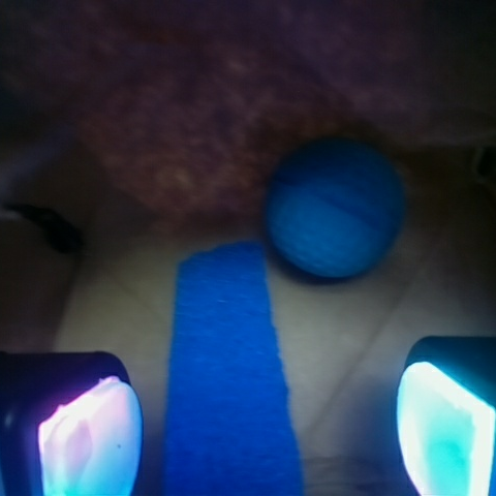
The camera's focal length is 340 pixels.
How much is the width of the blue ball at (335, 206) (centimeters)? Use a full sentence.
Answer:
In reality, the blue ball at (335, 206) is 3.8 cm wide.
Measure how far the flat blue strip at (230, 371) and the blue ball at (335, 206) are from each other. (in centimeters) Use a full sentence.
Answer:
Going straight from the flat blue strip at (230, 371) to the blue ball at (335, 206) covers 4.9 cm.
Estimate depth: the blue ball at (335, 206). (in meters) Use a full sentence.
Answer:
Seen from the camera, the blue ball at (335, 206) lies at a depth of 0.088 m.
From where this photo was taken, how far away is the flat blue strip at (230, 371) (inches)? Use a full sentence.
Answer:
The camera sees the flat blue strip at (230, 371) at a depth of 3.1 in.
